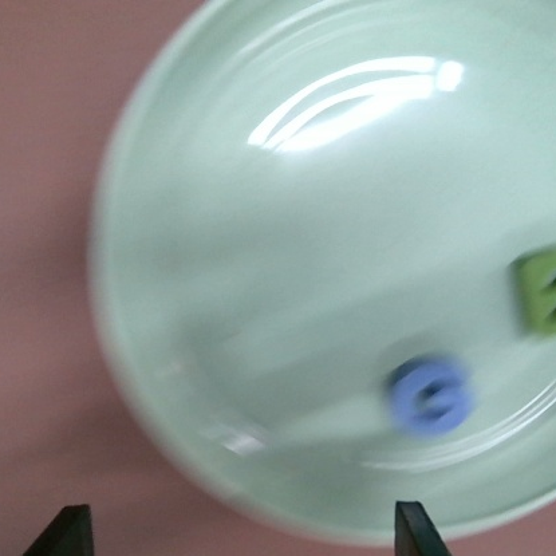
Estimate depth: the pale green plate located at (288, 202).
~7.0in.
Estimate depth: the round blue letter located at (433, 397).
~7.6in.
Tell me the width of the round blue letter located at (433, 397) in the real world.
~1.2in.
